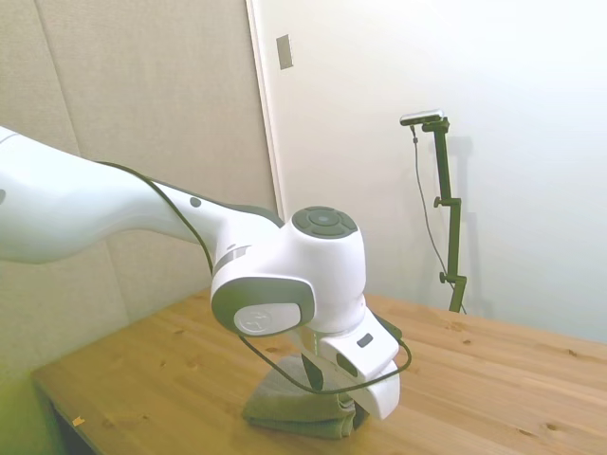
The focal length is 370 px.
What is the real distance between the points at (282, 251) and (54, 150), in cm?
22.7
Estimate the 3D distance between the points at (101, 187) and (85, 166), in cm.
2.4
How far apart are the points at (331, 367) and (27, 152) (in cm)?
41.0
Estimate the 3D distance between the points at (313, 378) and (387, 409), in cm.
16.3
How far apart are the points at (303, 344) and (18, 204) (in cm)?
38.1
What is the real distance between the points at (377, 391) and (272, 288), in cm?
17.6
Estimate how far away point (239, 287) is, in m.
0.371
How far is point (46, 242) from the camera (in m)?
0.313
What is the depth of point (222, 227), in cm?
46.4
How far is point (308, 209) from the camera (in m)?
0.400
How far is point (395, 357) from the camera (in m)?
0.445
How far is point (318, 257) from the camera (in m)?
0.376
